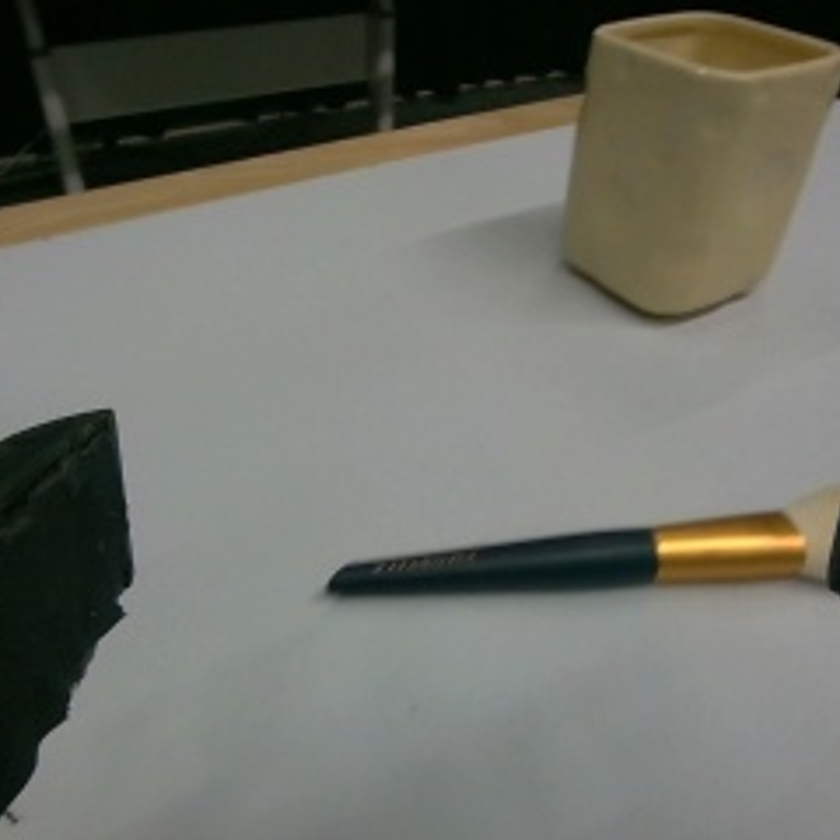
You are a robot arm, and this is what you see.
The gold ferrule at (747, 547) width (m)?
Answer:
0.02 metres
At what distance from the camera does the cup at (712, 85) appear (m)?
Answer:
0.28 metres
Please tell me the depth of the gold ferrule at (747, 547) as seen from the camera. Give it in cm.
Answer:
23 centimetres
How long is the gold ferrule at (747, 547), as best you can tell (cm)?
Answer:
5 centimetres
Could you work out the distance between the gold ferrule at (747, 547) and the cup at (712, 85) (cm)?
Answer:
17 centimetres
